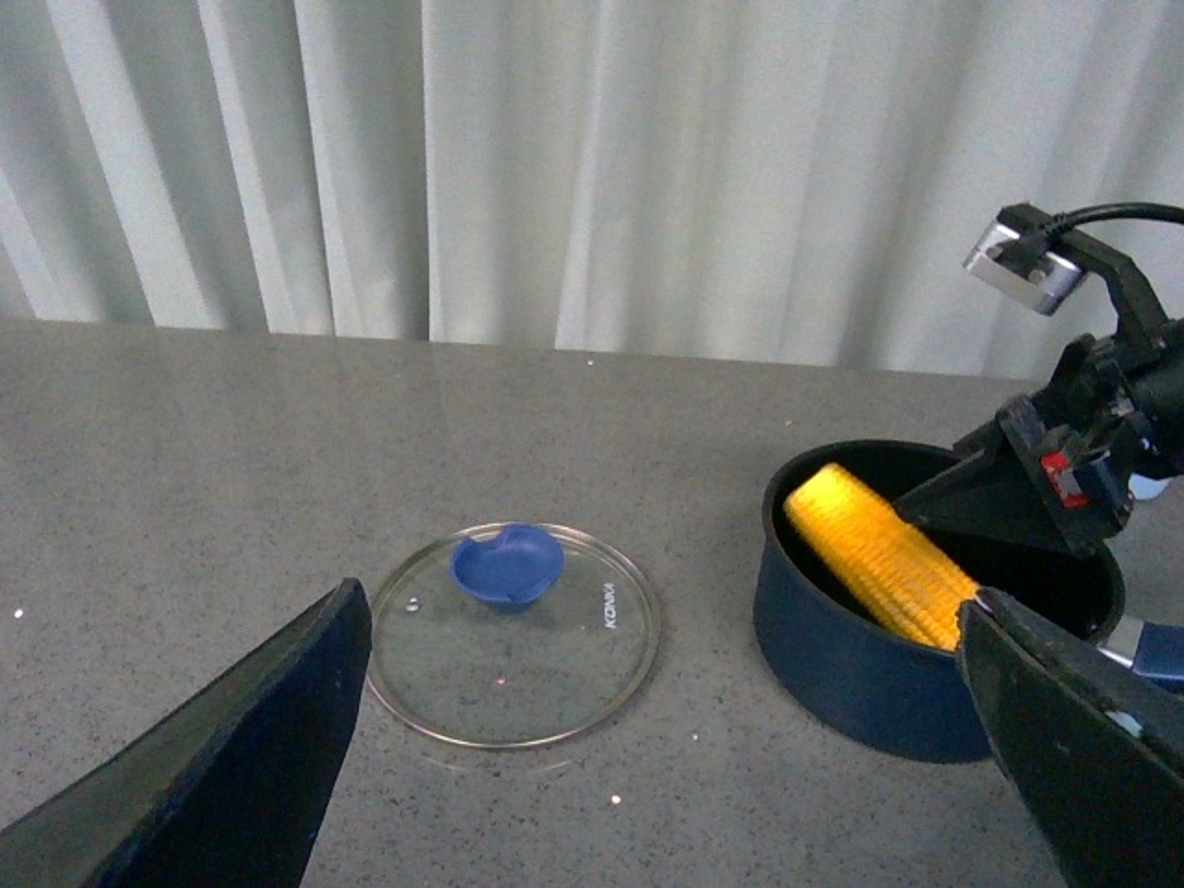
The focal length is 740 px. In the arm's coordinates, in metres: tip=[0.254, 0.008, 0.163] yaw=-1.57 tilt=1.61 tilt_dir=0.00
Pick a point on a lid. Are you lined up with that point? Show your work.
Lid: pixel (487, 674)
Where the gripper would land if lowered straight down: below the image
Offset right in the image ≈ -0.057 m
Offset up in the image ≈ 0.212 m
Image right, in the arm's axes = (cos(yaw), sin(yaw)) = (cos(-1.57), sin(-1.57)) = (0.001, -1.000)
Image up, in the arm's axes = (-sin(yaw), cos(yaw)) = (1.000, 0.001)
Move = offset right × image right + offset up × image up = -0.057 × (0.001, -1.000) + 0.212 × (1.000, 0.001) = (0.212, 0.057) m
Goal = tip + move = (0.254, 0.008) + (0.212, 0.057) = (0.466, 0.065) m
Distance to move = √(0.212² + 0.057²) = 0.220 m
Lined up (within 0.02 m)? 0.220 ≥ 0.02, so no
